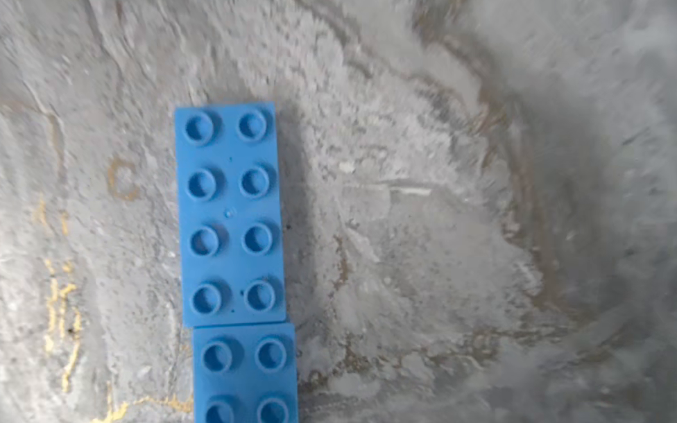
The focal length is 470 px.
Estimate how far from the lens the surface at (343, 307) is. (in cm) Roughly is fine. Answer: 16 centimeters
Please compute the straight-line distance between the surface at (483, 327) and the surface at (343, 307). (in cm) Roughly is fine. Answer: 5 centimeters
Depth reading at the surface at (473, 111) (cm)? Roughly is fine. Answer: 18 centimeters
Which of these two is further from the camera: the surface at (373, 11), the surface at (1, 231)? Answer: The surface at (373, 11)
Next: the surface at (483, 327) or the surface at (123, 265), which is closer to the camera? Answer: The surface at (123, 265)
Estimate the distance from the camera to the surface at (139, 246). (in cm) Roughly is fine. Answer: 15 centimeters
